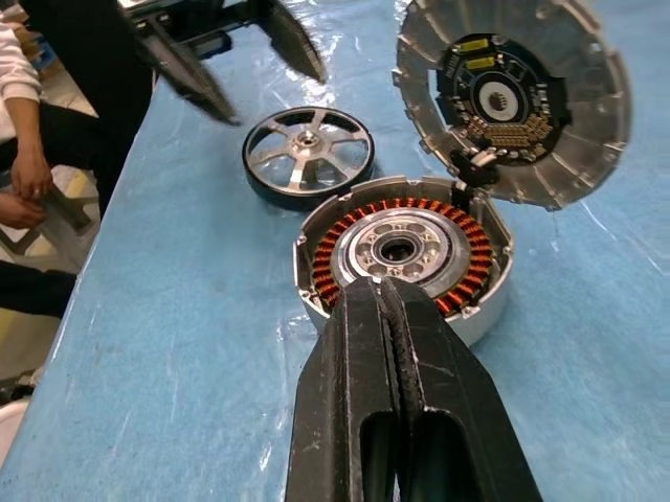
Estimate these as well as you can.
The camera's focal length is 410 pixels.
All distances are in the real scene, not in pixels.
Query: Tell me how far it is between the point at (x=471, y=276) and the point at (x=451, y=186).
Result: approximately 52 millimeters
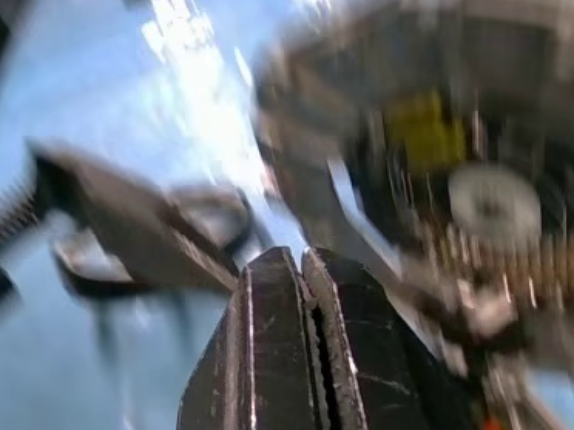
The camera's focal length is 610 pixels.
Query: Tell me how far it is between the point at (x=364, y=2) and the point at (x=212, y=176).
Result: approximately 221 millimeters
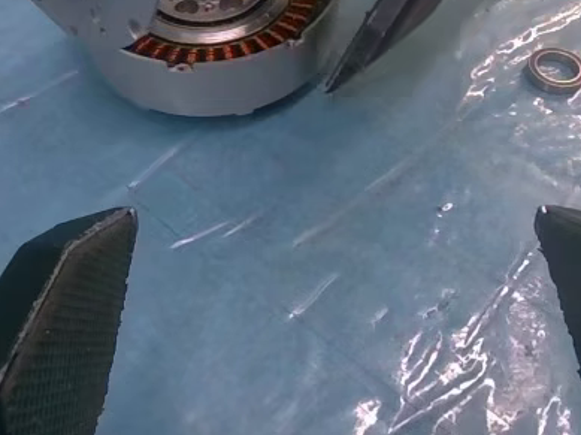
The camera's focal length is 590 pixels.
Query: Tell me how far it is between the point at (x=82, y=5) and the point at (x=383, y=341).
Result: approximately 130 millimeters
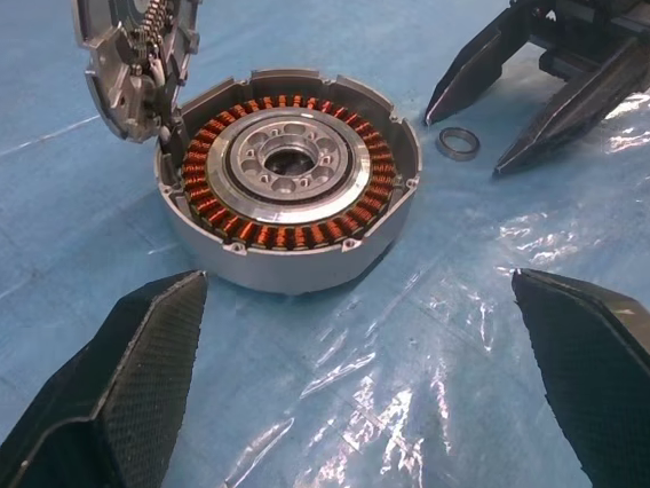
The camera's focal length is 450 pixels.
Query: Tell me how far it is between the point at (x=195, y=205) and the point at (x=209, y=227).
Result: approximately 10 millimeters
